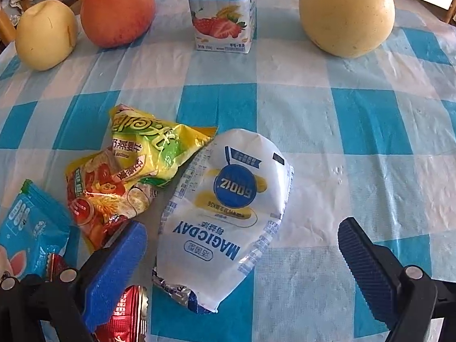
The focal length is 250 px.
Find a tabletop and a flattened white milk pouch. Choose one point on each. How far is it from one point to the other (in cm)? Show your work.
Tabletop: at (384, 137), depth ~ 15.6 cm
Flattened white milk pouch: at (227, 222), depth ~ 11.7 cm
Offset in the image plane ~ 11.6 cm
Depth offset = 15.6 - 11.7 = 3.9 cm
Straight-line distance = sqrt(offset in the image plane**2 + depth offset**2) = sqrt(11.6**2 + 3.9**2) = 12.2 cm
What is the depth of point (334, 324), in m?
0.105
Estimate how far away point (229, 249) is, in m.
0.107
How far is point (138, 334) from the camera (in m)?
0.094
